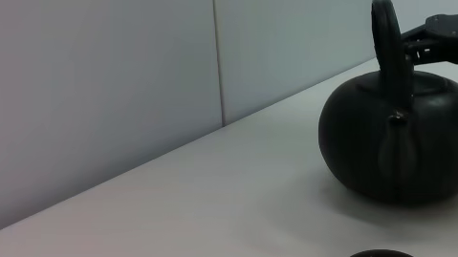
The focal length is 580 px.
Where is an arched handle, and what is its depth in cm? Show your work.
Position in the image: (395, 67)
Opposite edges: (377, 56), (403, 51)
Span in the image = sqrt((403 - 377)**2 + (56 - 51)**2) = 26 px
True span ~ 1.9 cm
Distance = focal length * true span / span in the image = 580 * 1.9 / 26 = 42.4 cm
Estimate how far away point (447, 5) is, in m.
0.89
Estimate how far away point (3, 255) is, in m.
0.42
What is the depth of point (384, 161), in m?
0.42
